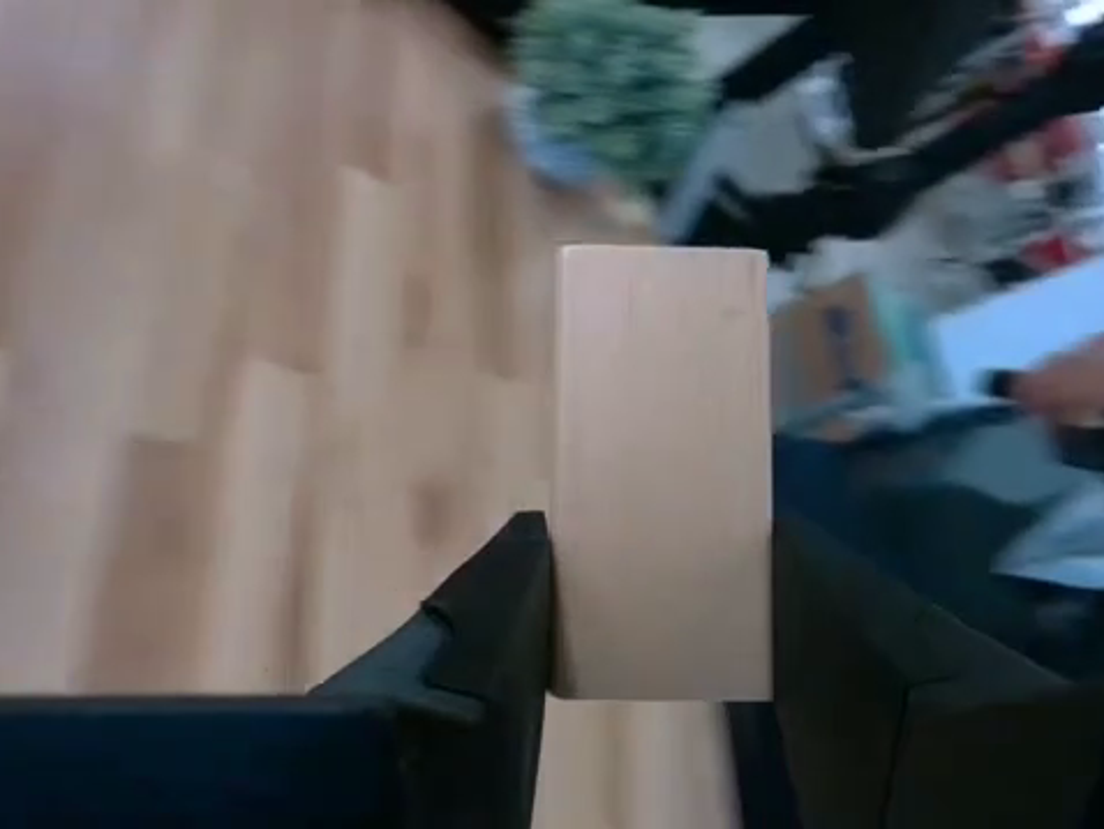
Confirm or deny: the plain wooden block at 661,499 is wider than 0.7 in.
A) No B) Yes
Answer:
B
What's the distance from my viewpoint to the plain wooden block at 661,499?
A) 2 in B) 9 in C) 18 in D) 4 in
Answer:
D
